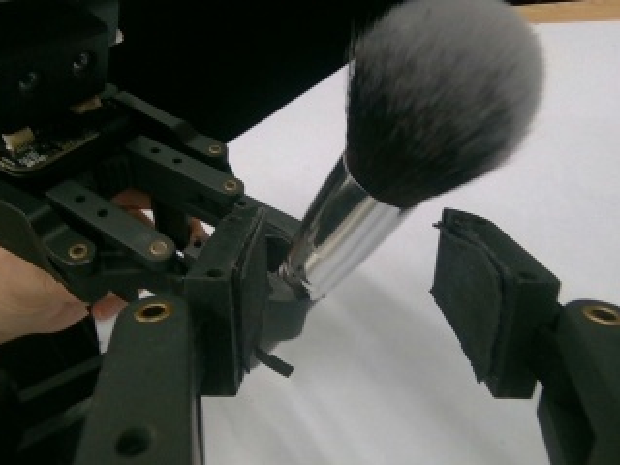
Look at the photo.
- The ferrule at pixel column 336, row 233 from the point at column 555, row 402, distance, in inches? Just the number.
= 2
- What is the depth value of the point at column 464, row 223, in inches? Just the number.
= 4
- distance camera the ferrule at pixel column 336, row 233
In inches, please. Just the number.
= 4
- How far away from the viewer does the point at column 2, row 266 sit, in inches? Just the number.
= 7
- The point at column 361, row 289 — depth, in inches? Just the number.
= 10
